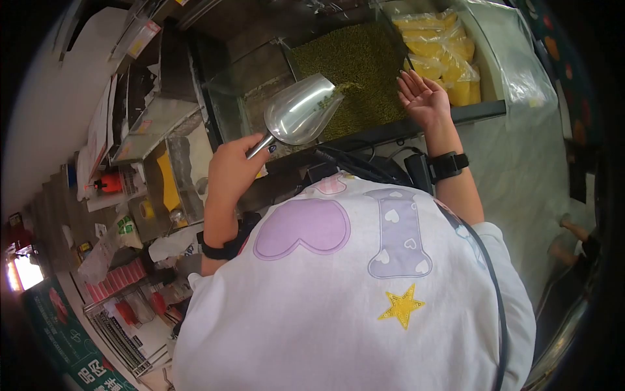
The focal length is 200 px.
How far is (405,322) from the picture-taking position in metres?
0.112

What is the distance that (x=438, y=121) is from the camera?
9.72 inches

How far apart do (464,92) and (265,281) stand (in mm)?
645

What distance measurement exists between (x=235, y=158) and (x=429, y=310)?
0.269 meters

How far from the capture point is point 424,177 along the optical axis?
0.269 metres

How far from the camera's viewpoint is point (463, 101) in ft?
1.294

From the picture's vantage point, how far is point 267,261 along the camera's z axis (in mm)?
148

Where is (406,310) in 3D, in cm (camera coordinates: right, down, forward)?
(7.5, 8.4, 11.6)

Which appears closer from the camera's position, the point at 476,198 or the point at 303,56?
the point at 476,198

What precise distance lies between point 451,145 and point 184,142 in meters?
0.937

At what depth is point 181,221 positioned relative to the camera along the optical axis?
0.803 m

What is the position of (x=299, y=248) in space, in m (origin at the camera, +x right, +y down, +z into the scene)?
(-0.004, 0.040, 0.150)

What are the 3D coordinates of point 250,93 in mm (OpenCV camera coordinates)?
(-211, -401, 684)

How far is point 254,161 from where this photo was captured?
10.61 inches

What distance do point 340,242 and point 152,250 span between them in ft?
5.769

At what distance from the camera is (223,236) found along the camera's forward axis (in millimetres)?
270

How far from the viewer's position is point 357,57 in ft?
1.443

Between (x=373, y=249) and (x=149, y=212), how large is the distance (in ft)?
3.559

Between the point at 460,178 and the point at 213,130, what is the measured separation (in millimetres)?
615
